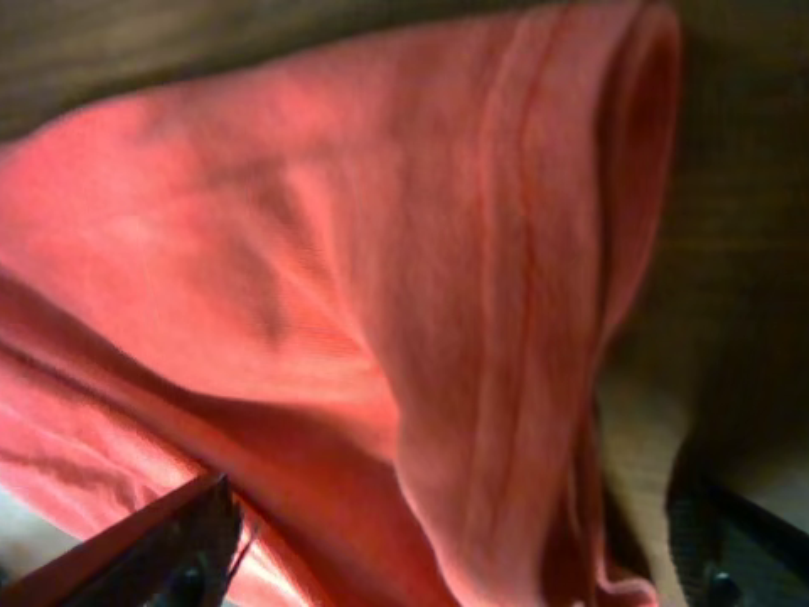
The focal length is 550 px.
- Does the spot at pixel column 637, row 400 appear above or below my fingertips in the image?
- above
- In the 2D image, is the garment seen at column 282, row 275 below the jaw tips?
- no
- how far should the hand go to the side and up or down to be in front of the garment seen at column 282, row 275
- 0.038 meters left; 0.027 meters up
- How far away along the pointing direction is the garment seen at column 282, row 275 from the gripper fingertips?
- 0.039 meters
